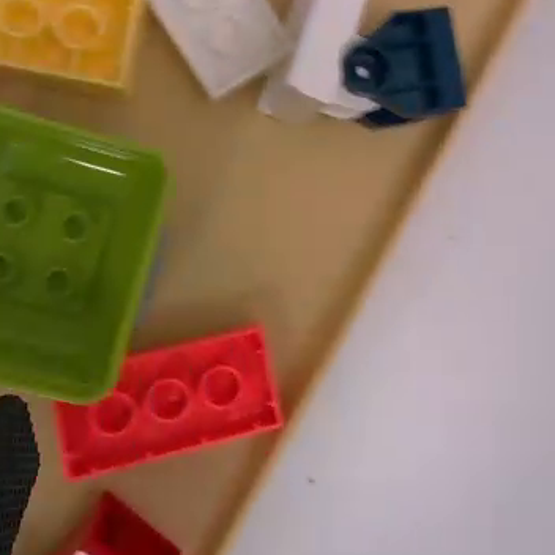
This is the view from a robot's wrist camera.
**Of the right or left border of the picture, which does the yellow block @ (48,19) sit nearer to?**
left

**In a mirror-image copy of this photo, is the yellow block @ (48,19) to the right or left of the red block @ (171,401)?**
right

